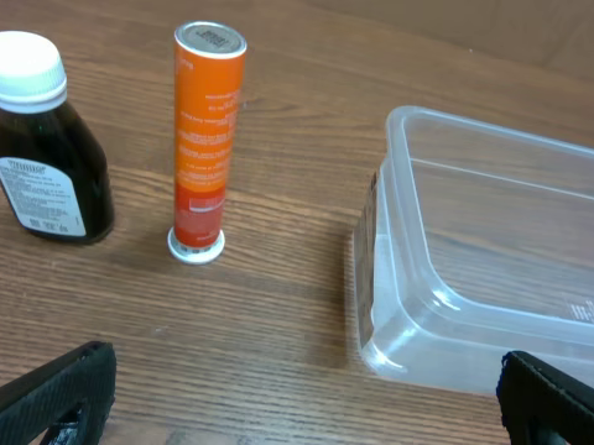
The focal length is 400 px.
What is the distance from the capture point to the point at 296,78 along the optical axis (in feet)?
1.339

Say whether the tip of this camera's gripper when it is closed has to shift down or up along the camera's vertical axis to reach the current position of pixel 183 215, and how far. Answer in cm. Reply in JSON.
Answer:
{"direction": "up", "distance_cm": 3.8}

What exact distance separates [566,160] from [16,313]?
32.3 cm

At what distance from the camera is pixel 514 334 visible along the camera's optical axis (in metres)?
0.164

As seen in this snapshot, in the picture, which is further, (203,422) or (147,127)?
(147,127)

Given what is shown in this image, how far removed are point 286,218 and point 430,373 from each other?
0.136 metres

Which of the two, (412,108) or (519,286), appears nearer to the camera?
(412,108)

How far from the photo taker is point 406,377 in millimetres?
223

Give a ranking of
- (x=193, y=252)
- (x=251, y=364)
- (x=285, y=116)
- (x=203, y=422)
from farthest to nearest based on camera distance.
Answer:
1. (x=285, y=116)
2. (x=193, y=252)
3. (x=251, y=364)
4. (x=203, y=422)

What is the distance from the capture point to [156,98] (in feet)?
1.112

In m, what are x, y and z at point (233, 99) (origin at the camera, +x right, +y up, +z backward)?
(-0.026, 0.051, -0.168)

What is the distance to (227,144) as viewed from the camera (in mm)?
184

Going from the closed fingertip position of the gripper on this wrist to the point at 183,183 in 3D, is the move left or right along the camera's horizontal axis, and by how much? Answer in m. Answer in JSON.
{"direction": "left", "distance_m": 0.057}

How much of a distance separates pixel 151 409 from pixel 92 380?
0.391 ft

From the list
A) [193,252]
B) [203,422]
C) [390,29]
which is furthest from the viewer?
[390,29]

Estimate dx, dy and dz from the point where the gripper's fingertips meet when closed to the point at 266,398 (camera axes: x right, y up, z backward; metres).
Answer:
(-0.017, -0.056, -0.110)

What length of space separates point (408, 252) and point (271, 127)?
0.722 ft

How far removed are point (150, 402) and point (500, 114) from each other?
45.9 centimetres

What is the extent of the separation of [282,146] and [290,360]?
0.180 meters

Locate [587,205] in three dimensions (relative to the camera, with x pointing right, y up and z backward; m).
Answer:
(0.204, 0.012, -0.276)

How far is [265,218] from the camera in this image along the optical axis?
0.281 meters

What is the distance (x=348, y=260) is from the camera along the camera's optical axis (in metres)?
0.274

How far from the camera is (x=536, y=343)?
0.173m

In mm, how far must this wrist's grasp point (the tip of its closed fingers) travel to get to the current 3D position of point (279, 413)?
124

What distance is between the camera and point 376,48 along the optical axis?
1.624 ft

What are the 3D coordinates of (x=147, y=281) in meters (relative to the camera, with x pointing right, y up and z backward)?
(-0.085, -0.034, -0.231)

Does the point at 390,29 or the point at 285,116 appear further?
the point at 390,29
